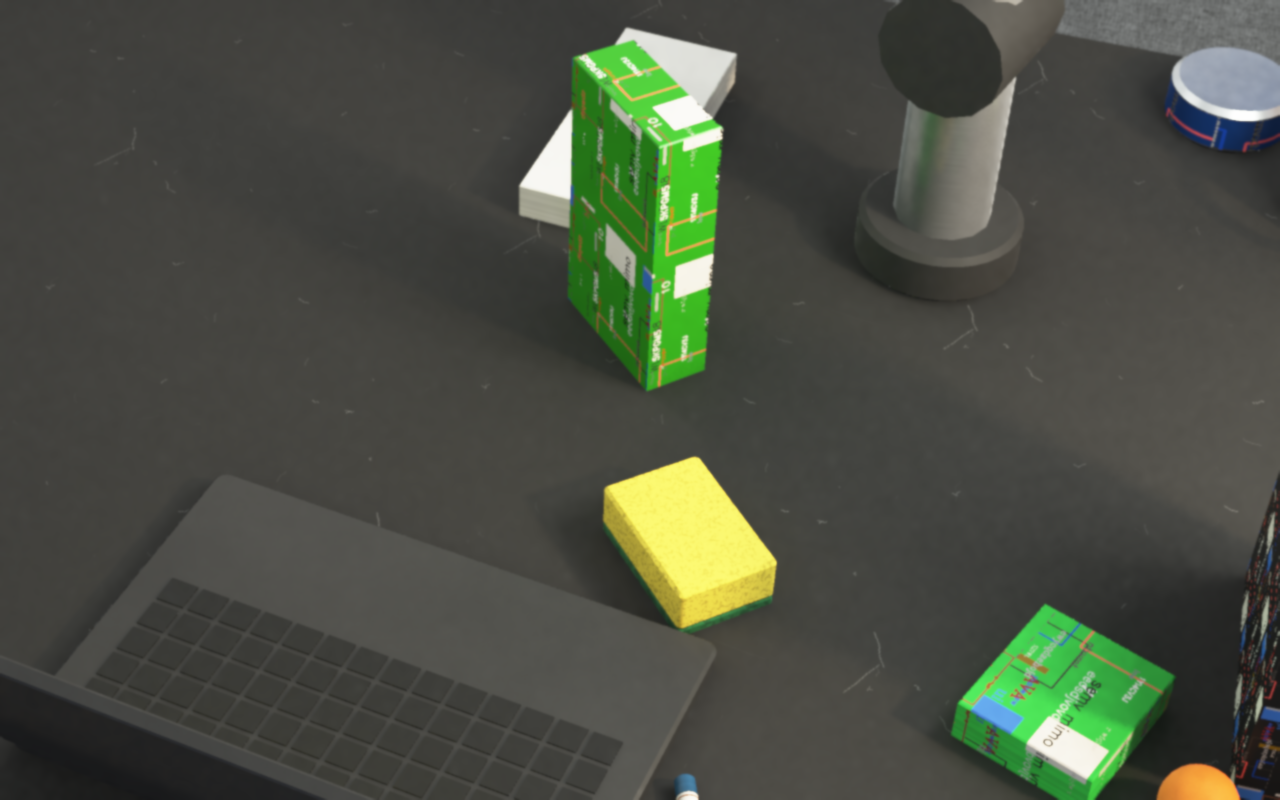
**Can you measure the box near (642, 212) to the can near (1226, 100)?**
48.5 centimetres

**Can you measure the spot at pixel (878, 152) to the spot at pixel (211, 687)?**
62.1 centimetres

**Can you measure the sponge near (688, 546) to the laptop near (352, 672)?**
19.0 centimetres

